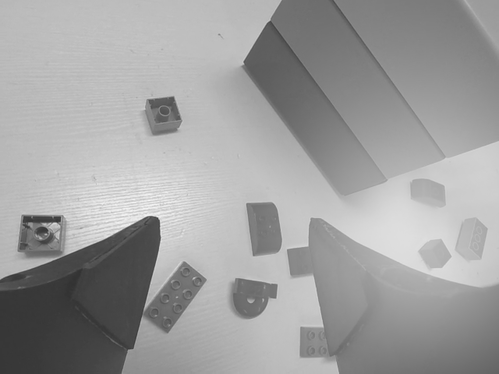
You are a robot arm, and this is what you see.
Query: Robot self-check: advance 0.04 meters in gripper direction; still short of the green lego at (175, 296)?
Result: nope
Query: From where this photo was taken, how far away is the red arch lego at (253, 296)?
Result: ~0.332 meters
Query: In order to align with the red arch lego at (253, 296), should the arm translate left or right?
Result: right
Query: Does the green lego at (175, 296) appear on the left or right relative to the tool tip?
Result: left
